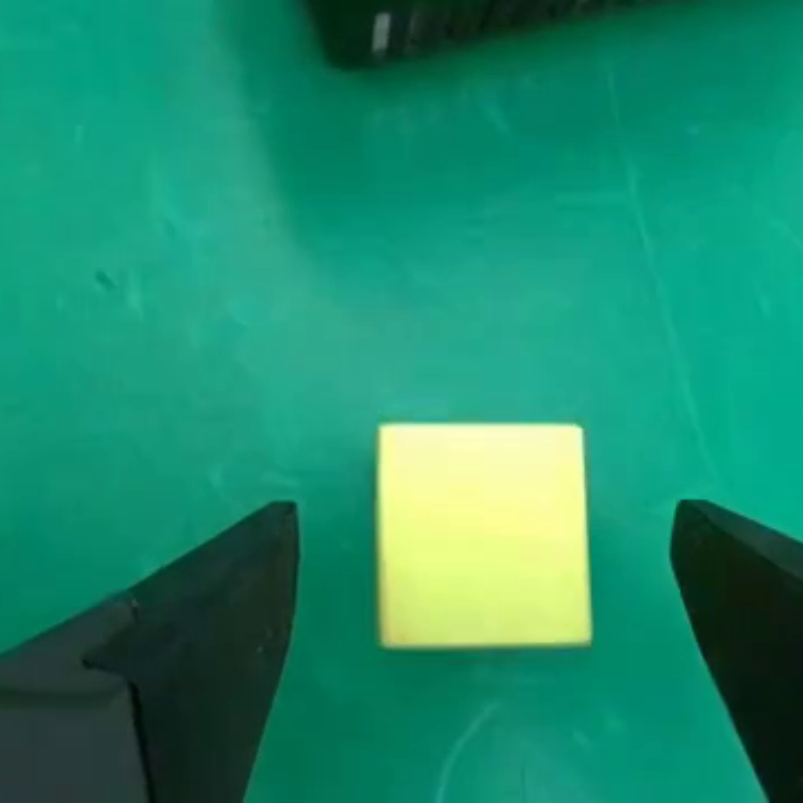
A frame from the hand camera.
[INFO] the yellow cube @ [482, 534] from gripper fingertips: 1 mm
